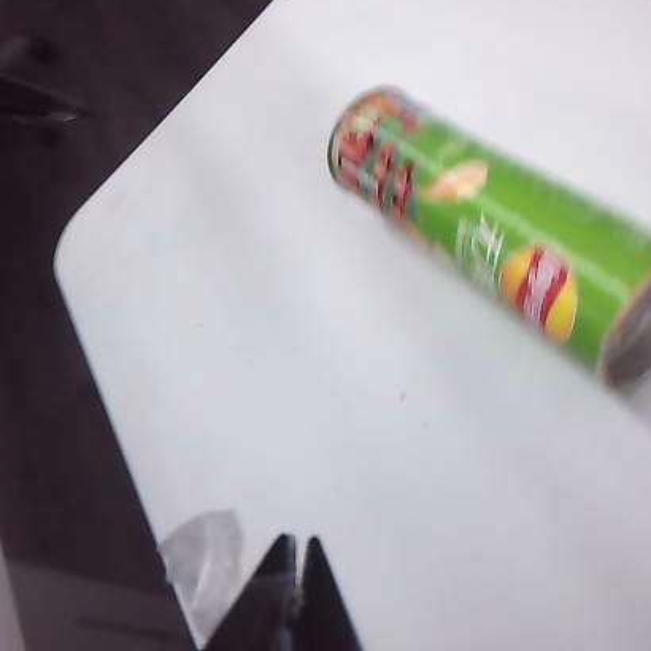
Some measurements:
Question: the tub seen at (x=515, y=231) less than 500 millimetres from the end effector fingertips
Reply YES or NO.
Answer: YES

